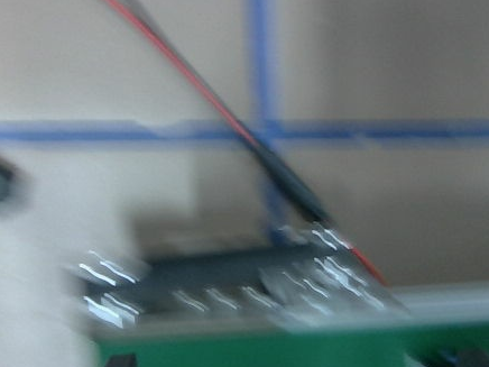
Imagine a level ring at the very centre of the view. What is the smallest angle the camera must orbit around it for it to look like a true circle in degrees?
9°.
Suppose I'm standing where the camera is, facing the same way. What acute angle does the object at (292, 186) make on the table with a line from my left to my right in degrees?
47°.
